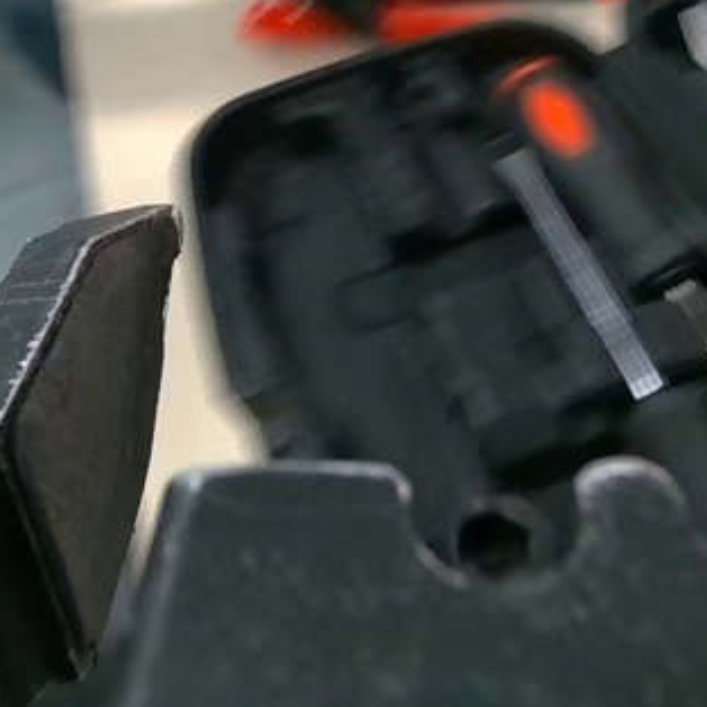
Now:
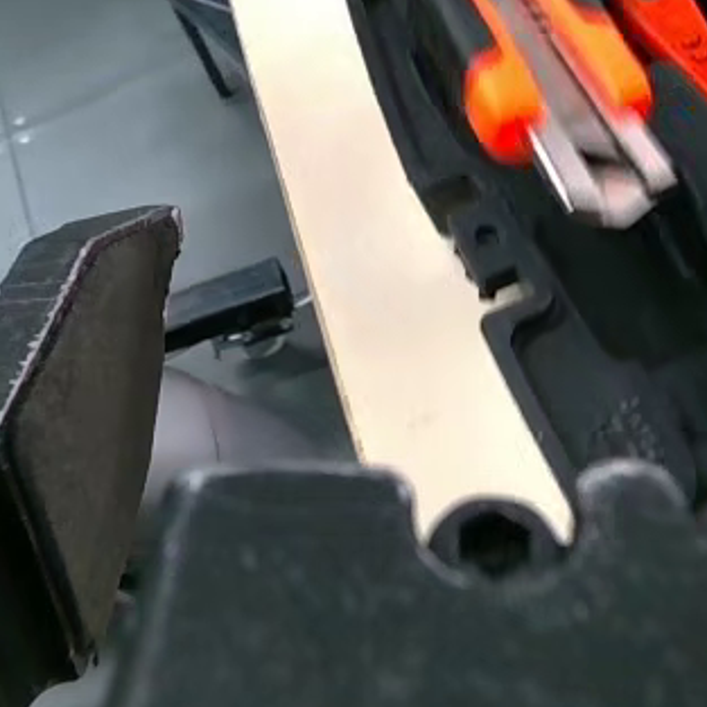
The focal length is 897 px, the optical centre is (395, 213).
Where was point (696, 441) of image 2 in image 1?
hidden
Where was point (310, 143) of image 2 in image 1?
hidden
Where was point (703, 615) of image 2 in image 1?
on the gripper
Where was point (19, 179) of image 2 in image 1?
out of view
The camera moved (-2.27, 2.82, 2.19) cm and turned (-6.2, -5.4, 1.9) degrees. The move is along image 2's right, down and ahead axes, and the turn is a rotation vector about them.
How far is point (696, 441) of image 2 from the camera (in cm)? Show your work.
Match in image 1: hidden, so can't triangulate
Depth by eye ≈ 17.0 cm
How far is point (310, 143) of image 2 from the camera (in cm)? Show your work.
Match in image 1: hidden, so can't triangulate
Depth by eye ≈ 24.6 cm
